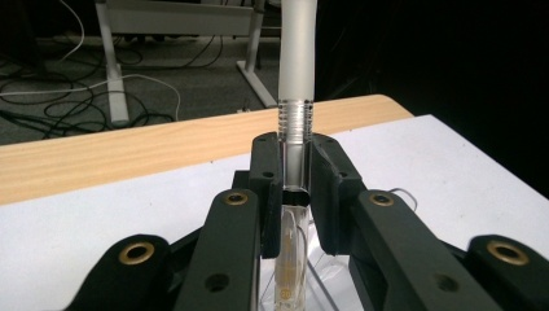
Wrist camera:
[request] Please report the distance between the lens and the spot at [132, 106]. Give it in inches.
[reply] 52.8 inches
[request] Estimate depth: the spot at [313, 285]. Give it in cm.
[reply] 22.3 centimeters
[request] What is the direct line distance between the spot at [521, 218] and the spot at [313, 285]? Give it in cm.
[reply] 28.9 centimeters
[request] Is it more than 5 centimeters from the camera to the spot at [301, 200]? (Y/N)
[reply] Y
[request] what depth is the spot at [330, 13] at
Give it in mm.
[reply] 1098 millimeters
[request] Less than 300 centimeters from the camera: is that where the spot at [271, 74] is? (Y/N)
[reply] Y
